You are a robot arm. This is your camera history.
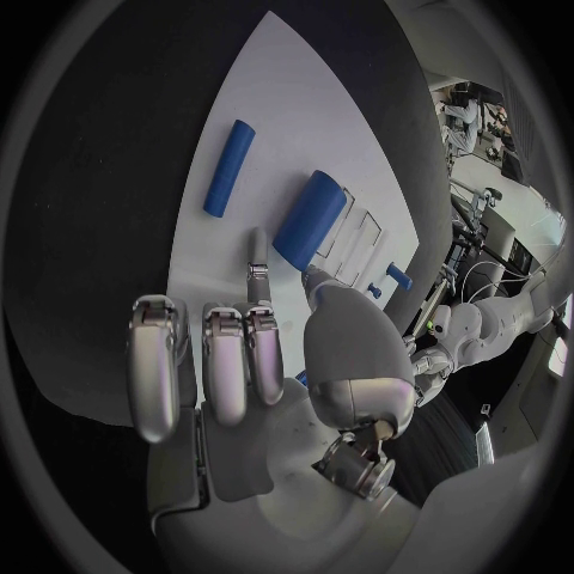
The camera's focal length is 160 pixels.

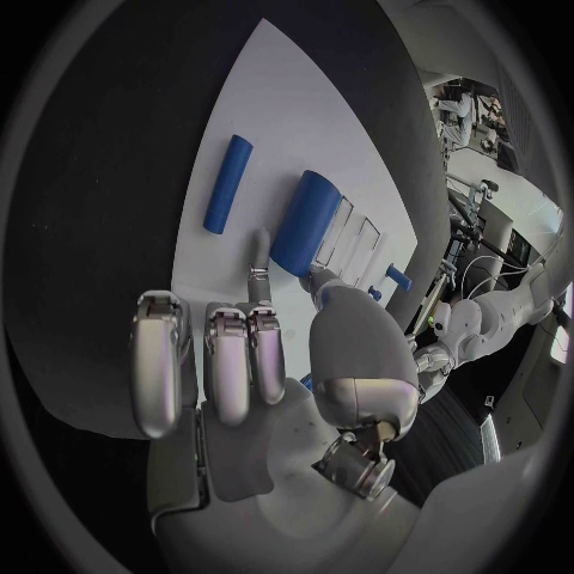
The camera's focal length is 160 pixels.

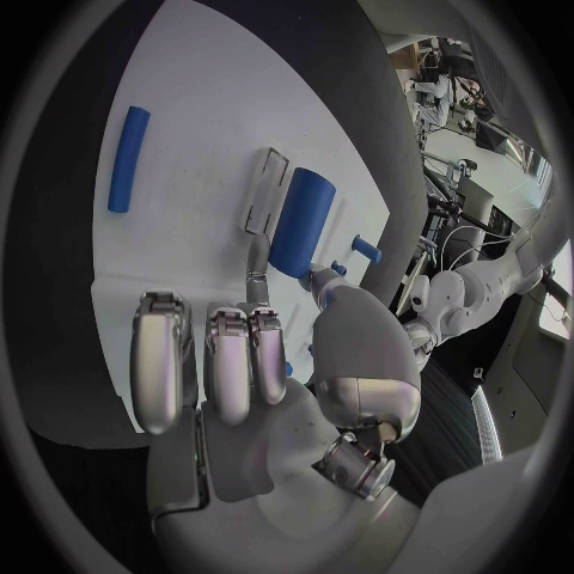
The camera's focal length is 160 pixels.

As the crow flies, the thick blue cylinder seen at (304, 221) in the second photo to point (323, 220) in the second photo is 14 mm.
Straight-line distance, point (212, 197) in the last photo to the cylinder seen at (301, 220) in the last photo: 67 mm.
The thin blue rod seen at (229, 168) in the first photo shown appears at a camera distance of 84 mm.
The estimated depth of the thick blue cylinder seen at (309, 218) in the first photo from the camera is 112 mm.
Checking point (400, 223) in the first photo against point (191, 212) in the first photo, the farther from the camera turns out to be point (400, 223) in the first photo.
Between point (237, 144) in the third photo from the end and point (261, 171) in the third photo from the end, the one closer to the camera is point (237, 144) in the third photo from the end.
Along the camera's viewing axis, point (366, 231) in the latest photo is 240 mm out.
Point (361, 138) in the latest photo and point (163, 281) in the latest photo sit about 254 mm from each other.
